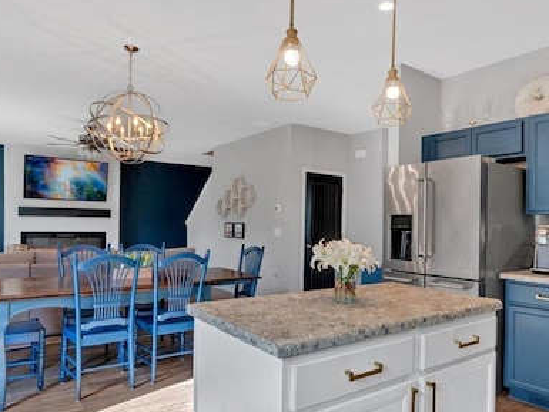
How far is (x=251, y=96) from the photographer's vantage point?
4.98 meters

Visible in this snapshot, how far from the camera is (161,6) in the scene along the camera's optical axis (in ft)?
10.1

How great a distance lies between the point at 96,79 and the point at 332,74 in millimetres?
2455

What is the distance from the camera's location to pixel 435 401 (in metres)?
1.52

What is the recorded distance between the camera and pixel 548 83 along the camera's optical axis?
3265mm

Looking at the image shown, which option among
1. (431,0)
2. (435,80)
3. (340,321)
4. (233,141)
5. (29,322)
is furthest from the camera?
(233,141)

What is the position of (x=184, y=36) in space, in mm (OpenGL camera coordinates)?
(-706, 1357, -3541)

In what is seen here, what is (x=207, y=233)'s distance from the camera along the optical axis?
837 cm

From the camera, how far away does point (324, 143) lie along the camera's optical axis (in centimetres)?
646

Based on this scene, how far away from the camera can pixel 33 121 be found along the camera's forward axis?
6693 millimetres

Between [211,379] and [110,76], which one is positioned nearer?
[211,379]

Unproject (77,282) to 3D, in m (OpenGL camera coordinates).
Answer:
(-1.34, -0.54, -3.01)

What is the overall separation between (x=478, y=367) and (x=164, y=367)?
2.76m

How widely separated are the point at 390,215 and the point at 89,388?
270cm

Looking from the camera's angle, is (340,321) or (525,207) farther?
(525,207)

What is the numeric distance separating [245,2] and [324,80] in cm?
161

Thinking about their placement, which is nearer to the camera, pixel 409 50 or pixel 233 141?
pixel 409 50

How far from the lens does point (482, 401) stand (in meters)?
1.72

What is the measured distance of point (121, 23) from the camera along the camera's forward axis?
3355 millimetres

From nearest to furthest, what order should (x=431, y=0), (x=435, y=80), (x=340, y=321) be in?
(x=340, y=321)
(x=431, y=0)
(x=435, y=80)

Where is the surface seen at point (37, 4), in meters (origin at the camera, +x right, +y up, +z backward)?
(-1.61, 1.38, -3.13)

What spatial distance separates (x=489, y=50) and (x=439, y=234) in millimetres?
1651

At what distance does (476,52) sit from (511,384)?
8.78 feet
